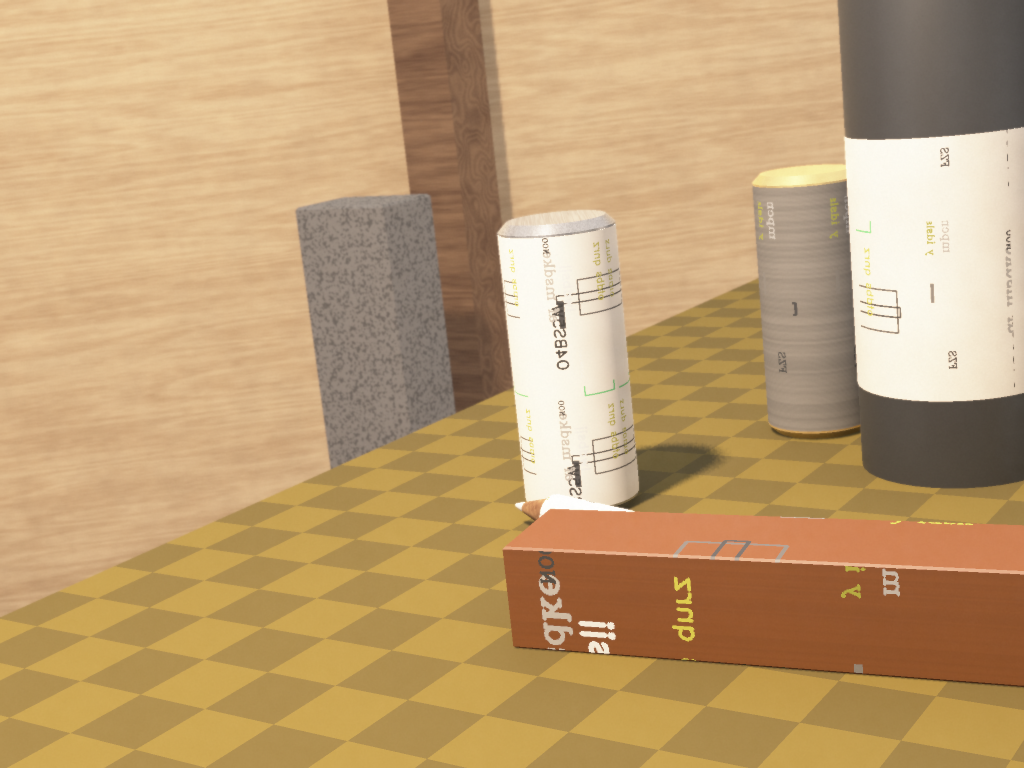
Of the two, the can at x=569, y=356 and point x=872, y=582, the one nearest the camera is point x=872, y=582.
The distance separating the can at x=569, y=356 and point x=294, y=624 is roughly 6.6 in.
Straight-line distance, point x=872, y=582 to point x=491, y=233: 99.4 in.
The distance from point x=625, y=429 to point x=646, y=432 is 5.3 in.
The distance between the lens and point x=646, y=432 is 32.0 in.
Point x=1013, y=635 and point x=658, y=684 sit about 4.5 in from each other.
